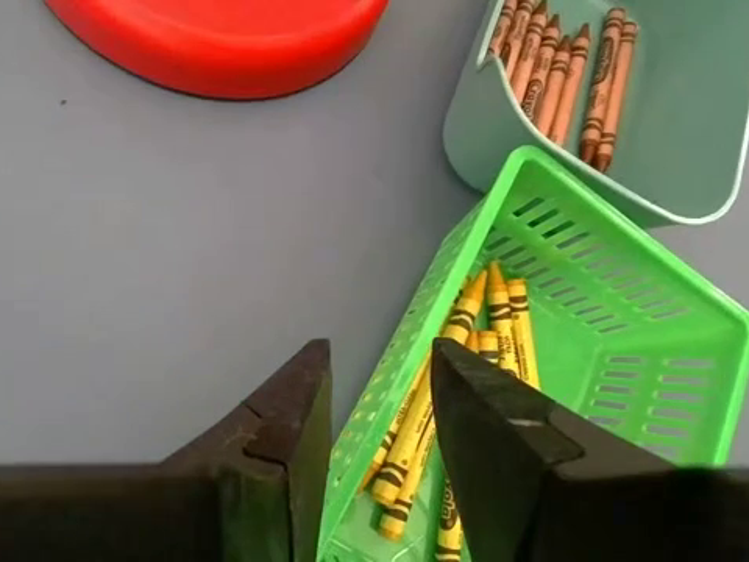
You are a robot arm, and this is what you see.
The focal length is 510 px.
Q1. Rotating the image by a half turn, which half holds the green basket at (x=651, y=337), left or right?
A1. left

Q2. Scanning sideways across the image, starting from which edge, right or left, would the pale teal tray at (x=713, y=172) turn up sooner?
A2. right

